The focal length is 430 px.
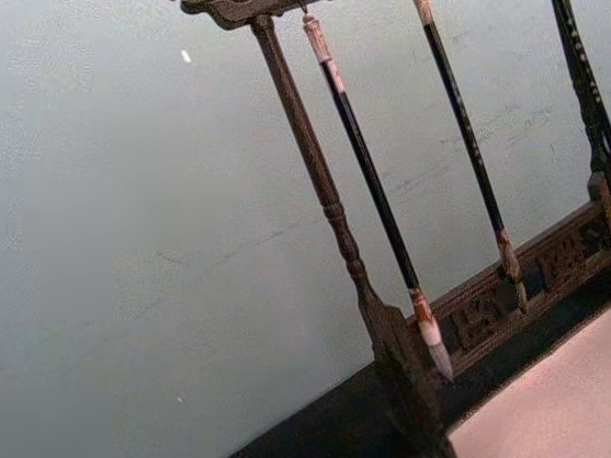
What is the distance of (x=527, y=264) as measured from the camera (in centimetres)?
34.4

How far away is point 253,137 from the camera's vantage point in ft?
1.308

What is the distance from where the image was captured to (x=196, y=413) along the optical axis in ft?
1.396

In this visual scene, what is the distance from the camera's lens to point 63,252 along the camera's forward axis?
368 mm

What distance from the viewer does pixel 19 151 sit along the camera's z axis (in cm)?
34.6

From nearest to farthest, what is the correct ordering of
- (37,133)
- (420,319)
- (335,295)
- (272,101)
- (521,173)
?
1. (420,319)
2. (37,133)
3. (272,101)
4. (335,295)
5. (521,173)

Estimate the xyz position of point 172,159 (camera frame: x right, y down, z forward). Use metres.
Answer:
(-0.115, -0.061, 0.381)

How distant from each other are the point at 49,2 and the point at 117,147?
11.6cm

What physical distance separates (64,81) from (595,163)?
430 millimetres

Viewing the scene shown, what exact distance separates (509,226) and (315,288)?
0.808ft

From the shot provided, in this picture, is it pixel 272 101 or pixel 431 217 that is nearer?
pixel 272 101

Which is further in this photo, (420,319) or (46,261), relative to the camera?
(46,261)

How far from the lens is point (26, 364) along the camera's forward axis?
37.5 centimetres

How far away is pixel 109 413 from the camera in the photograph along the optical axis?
40.2 cm

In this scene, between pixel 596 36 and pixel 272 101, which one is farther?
pixel 596 36

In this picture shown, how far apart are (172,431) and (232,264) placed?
172mm

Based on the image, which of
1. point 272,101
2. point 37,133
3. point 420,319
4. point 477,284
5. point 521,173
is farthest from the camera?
point 521,173

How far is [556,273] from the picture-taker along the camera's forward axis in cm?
34.5

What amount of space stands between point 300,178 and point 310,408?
0.216 metres

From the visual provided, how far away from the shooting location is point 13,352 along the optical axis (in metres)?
0.370

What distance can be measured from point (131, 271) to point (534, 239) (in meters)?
0.349

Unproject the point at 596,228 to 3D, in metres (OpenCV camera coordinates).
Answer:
(0.251, -0.001, 0.360)

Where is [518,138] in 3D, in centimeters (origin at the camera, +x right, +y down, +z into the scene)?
(24.6, -10.5, 48.6)
